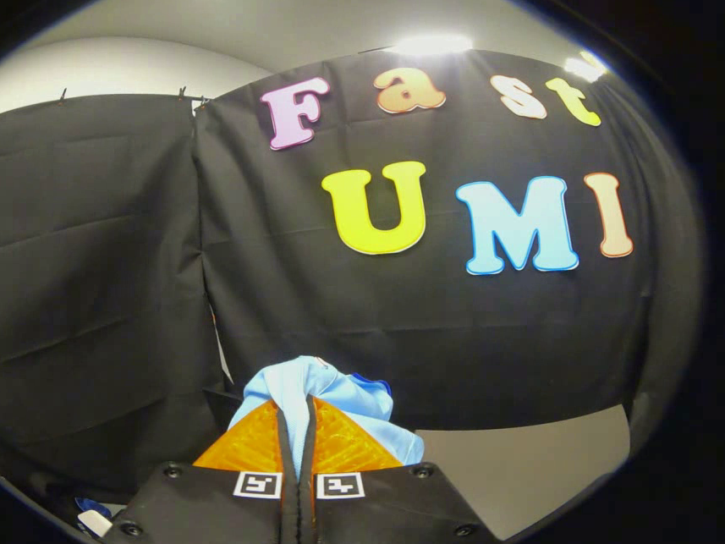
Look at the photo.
I want to know how far the spot at (531, 329) is from the spot at (460, 450).
[a] 3.667 m
[b] 0.985 m
[c] 0.511 m
[d] 1.901 m
Answer: [c]
What is the depth value of the spot at (460, 450)?
[a] 0.588 m
[b] 0.826 m
[c] 1.161 m
[d] 0.419 m
Answer: [d]
Looking at this photo, what's the depth of the spot at (538, 235)?
[a] 1.169 m
[b] 1.906 m
[c] 0.717 m
Answer: [c]
Please tell me the depth of the spot at (137, 108) as seen from the camera.
[a] 0.364 m
[b] 0.617 m
Answer: [b]
Tell me how far into the scene the spot at (305, 184) sits, measured from the camera.
[a] 0.877 m
[b] 0.578 m
Answer: [a]
What's the length of the vector from the spot at (83, 332) to the spot at (137, 108)?
[a] 1.433 m
[b] 0.984 m
Answer: [b]
Which is closer to the camera if you compare the spot at (83, 332) and the spot at (310, 156)?
[a] the spot at (310, 156)
[b] the spot at (83, 332)
Answer: [b]
what is distance of the spot at (531, 329) to the camera
[a] 0.751 m
[b] 2.928 m
[c] 1.483 m
[d] 0.380 m
Answer: [a]
